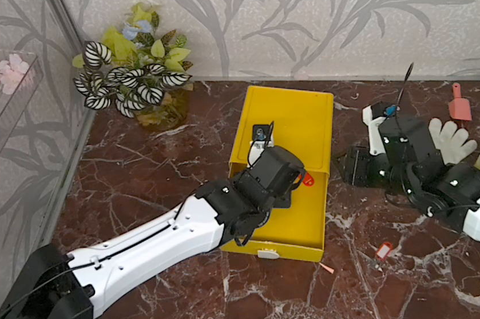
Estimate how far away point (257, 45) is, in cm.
118.6
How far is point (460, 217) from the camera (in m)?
0.538
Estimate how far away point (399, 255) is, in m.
0.903
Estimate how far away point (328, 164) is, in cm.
79.1
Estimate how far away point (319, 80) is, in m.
1.239
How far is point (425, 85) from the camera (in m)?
1.224
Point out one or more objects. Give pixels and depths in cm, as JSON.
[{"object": "pink plastic scoop", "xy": [460, 110], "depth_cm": 113.2}]
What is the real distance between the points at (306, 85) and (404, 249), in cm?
53.0
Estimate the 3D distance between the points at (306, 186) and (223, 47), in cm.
53.3
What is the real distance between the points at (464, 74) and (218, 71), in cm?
74.3
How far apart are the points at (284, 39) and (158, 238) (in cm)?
77.8
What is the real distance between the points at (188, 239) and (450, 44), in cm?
96.7
